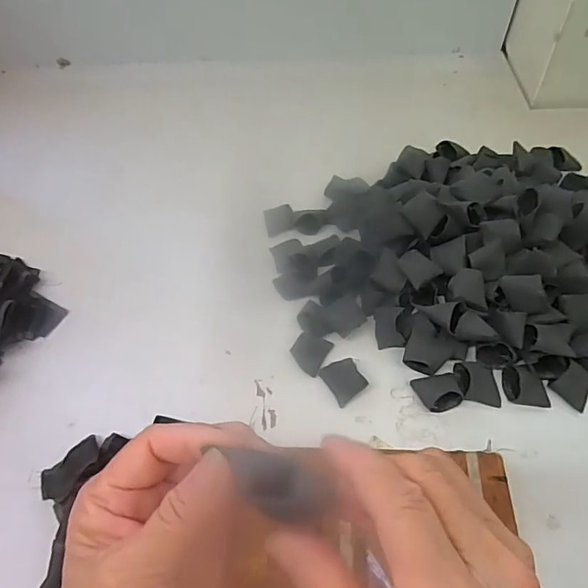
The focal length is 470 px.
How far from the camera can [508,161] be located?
0.59 meters

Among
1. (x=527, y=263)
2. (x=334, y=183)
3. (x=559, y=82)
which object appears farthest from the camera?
(x=559, y=82)

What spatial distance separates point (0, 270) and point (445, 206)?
48.4 centimetres

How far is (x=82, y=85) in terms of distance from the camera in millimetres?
830

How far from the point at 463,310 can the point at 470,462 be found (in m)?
0.14

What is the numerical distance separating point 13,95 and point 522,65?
0.86 meters

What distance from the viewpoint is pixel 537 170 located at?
1.936ft

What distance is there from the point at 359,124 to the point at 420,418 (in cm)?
43.0

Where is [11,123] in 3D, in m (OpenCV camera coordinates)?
(-0.465, -0.280, 0.767)

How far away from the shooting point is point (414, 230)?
19.24 inches

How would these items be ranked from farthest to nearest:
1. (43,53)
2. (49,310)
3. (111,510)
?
1. (43,53)
2. (49,310)
3. (111,510)

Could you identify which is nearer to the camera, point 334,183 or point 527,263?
point 527,263

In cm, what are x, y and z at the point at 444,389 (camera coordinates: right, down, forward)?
(13.6, 8.7, 42.2)

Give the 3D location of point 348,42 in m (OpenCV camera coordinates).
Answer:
(0.106, -0.489, 0.907)

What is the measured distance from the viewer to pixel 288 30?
0.90 metres

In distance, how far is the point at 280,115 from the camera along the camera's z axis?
709 millimetres

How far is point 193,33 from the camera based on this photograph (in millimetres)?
850

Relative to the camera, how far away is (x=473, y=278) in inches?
17.94

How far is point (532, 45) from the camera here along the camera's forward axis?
0.70 meters

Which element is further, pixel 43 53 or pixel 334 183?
pixel 43 53

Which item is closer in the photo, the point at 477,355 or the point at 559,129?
the point at 477,355

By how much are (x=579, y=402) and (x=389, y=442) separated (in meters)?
0.18

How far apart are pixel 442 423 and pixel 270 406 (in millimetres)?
162
